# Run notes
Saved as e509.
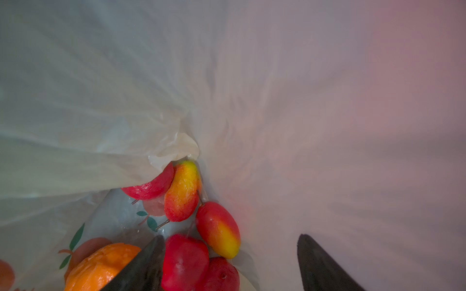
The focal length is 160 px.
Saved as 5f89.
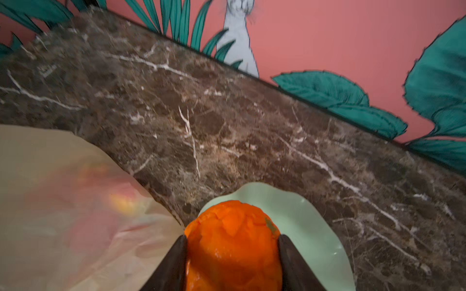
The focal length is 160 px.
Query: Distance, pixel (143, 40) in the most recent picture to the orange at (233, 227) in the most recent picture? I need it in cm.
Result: The distance separating pixel (143, 40) in the most recent picture and the orange at (233, 227) in the most recent picture is roughly 56.5 cm.
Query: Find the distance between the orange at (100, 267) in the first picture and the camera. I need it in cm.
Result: The camera depth at the orange at (100, 267) in the first picture is 15.7 cm.
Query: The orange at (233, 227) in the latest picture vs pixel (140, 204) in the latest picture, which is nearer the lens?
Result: In the depth comparison of the orange at (233, 227) in the latest picture and pixel (140, 204) in the latest picture, the closer one is the orange at (233, 227) in the latest picture.
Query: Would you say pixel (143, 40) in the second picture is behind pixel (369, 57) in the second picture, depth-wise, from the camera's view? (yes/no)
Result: Yes.
